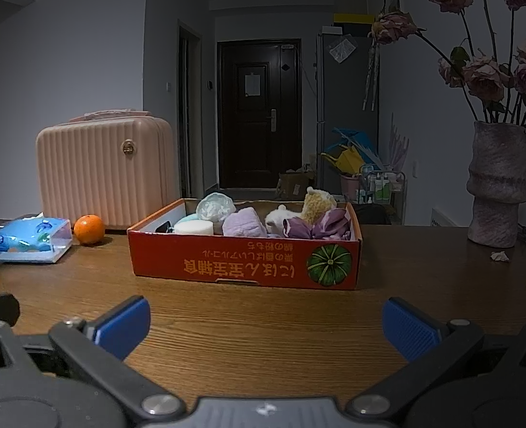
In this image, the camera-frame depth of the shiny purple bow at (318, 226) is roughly 0.55 m.
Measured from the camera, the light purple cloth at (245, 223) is 0.51 m away.
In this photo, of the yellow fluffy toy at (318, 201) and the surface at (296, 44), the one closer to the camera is the yellow fluffy toy at (318, 201).
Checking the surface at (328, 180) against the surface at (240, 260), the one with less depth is the surface at (240, 260).
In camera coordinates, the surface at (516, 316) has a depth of 0.36 m.
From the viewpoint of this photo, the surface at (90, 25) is 2.66 m away.
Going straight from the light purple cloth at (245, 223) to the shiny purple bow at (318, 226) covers 0.12 m.
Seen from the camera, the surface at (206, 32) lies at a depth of 4.34 m.
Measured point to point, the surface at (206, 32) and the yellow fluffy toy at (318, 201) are 4.55 m apart.
